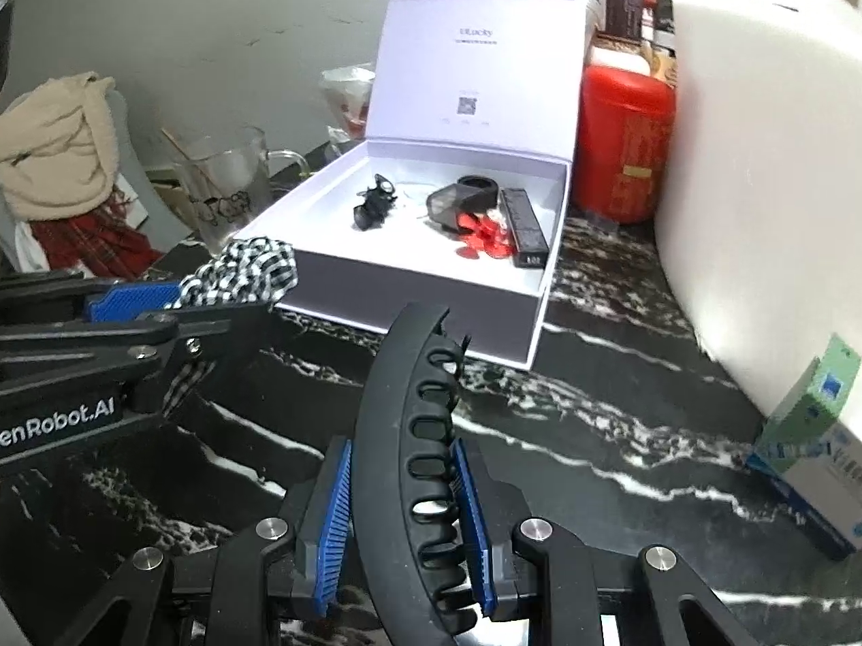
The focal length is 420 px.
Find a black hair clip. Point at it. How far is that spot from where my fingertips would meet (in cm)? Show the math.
Where the fingertips would meet: at (408, 452), depth ≈ 12.9 cm
Black hair clip: at (369, 215), depth ≈ 38.1 cm
Forward = object depth − fingertip depth = 38.1 − 12.9 = 25.2 cm
Right of the fingertips ≈ -3.5 cm
Down from the fingertips ≈ -15.1 cm
Total distance = √(forward² + right² + down²) = √(25.2² + (-3.5)² + (-15.1)²) = 29.6 cm
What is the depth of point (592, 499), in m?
0.192
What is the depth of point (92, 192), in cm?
68.8
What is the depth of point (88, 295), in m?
0.124
